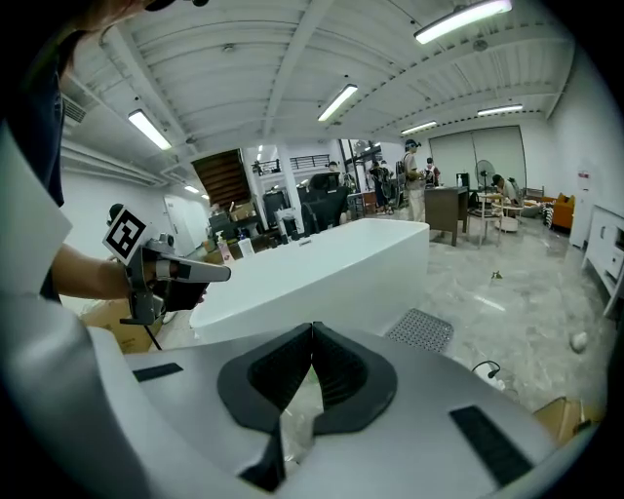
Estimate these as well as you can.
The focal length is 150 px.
The point at 434,277 sits 116.5 centimeters from the camera.
The offset in depth of the point at 232,164 relative to the point at 437,249 is 217.2 centimeters.
The extra depth of the point at 446,248 over the point at 311,249 is 62.2 centimeters.
The point at 394,331 is at a depth of 80.4 centimeters.
The point at 344,234 sits 111.3 centimeters from the camera.
The point at 311,249 lies at a distance from the point at 446,248 of about 190.4 centimeters.
As the crow flies, the point at 344,234 to the point at 394,331 is 76.5 centimeters.
